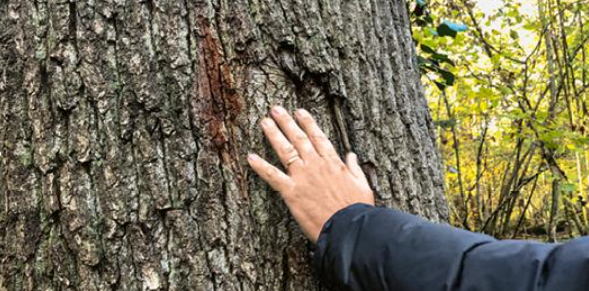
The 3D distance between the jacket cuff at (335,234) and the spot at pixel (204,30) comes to 332 millimetres.
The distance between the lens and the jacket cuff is 1140 millimetres.
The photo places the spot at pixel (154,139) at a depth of 1155 millimetres.
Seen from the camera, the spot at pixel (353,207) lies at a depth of 1165 millimetres.
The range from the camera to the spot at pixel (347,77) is 1273 millimetres.
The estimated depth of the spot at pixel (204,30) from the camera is 1182 millimetres.
